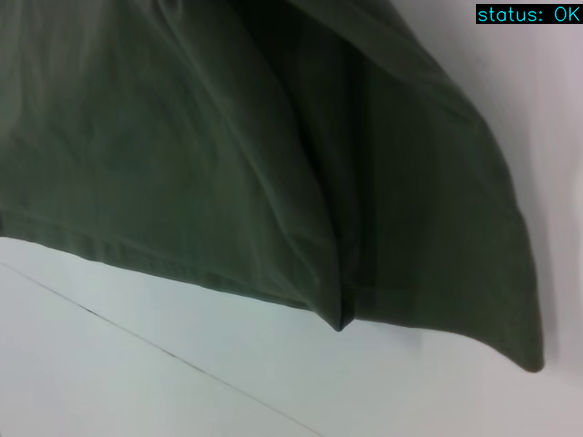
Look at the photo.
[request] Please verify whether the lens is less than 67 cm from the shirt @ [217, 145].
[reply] yes
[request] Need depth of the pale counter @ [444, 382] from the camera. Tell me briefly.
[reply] Depth: 25.9 cm.
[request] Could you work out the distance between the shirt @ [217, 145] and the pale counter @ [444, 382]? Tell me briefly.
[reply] approx 16.4 cm
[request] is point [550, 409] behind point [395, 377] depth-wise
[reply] no
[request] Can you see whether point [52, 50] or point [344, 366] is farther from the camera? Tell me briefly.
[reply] Point [52, 50], by depth.
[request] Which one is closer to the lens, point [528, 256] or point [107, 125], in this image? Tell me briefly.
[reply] Should be point [528, 256].
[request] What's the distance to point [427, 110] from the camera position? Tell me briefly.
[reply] Somewhere near 21.2 cm.
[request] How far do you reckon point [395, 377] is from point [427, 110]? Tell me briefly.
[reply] Looks like 13.8 cm.
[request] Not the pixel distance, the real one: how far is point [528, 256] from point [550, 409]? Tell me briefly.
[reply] About 7.1 cm apart.
